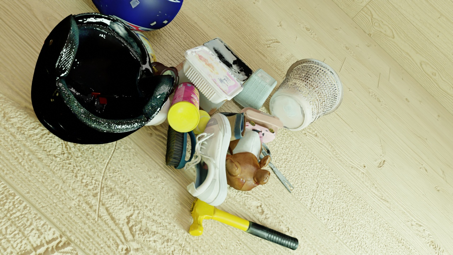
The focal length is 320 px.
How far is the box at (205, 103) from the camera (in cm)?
100.9
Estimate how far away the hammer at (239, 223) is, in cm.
78.2
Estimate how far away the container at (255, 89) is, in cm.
105.5
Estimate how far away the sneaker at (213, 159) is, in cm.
76.3
